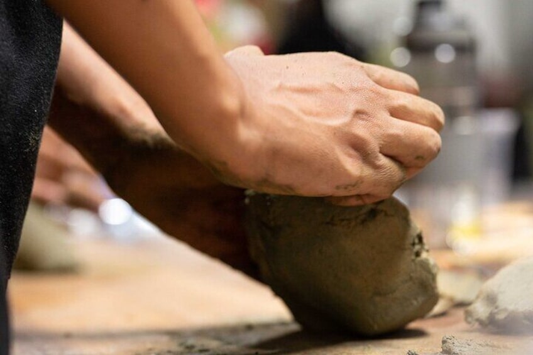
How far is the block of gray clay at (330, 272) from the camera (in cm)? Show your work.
Opposite edges: (253, 260), (433, 260)
Real size: about 9.7 cm
Size in pixels = 433 - 253 = 180 px
Focal length: about 1970 px
Depth = focal length * real size / size in pixels = 1970 * 9.7 / 180 = 106.2 cm
